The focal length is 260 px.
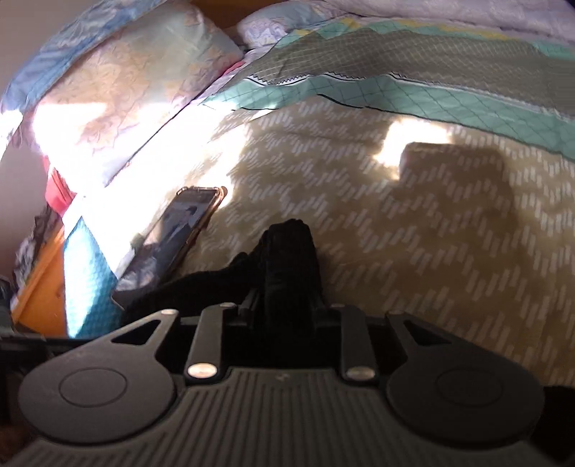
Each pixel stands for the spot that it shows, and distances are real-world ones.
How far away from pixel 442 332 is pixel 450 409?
0.117 ft

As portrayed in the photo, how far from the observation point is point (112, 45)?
1.337 ft

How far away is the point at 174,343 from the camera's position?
0.07 meters

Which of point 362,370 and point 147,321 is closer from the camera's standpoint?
point 362,370

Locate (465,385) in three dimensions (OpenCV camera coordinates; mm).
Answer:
(43, 36, 44)

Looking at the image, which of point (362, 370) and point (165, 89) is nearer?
point (362, 370)

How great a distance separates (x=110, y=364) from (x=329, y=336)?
67 millimetres

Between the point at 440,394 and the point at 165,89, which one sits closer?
the point at 440,394

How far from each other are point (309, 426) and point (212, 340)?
3.8 centimetres

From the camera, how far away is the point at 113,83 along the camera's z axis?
0.45m

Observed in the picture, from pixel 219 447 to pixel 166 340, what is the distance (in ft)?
0.14

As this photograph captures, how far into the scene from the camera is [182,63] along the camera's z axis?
535mm

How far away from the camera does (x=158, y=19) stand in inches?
17.88

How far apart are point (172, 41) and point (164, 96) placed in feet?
0.51

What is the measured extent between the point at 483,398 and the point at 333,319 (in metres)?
0.06

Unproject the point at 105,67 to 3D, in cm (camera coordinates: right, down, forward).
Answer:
(-39.6, -36.8, 42.0)

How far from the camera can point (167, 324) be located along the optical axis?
2.99 inches

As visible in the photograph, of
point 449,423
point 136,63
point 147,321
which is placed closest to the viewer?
point 449,423

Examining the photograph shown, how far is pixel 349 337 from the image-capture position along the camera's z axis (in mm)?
72

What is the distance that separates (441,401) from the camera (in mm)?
41

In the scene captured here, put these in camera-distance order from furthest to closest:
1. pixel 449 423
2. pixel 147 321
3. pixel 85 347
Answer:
pixel 147 321, pixel 85 347, pixel 449 423

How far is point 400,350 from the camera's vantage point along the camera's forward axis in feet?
0.21

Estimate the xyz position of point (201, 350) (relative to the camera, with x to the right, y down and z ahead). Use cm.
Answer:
(-2.1, 3.1, 6.4)
